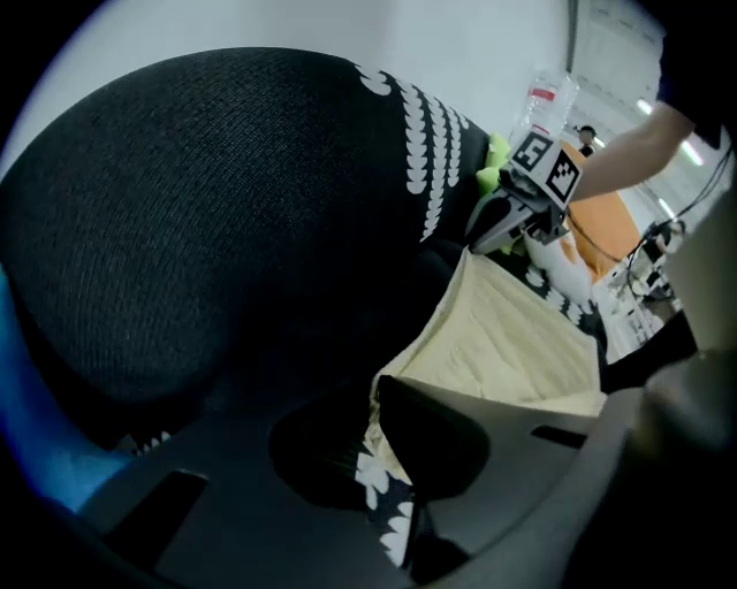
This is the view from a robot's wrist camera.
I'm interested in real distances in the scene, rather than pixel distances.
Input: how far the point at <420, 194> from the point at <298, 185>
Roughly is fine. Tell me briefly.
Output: It's about 184 mm.
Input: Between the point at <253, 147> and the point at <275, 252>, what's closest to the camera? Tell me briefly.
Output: It looks like the point at <253, 147> is nearer.
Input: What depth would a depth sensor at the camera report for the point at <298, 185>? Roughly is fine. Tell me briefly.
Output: About 126 mm.
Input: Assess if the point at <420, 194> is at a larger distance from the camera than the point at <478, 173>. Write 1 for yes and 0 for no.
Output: 0
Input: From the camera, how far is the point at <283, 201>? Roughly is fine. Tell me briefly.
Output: The point at <283, 201> sits about 124 mm away.
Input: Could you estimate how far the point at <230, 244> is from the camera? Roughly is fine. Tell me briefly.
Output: Somewhere near 108 mm.
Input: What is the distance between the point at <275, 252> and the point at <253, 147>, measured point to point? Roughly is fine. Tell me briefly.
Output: 85 mm or so.
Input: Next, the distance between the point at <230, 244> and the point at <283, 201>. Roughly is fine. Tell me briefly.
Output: Estimated: 54 mm.
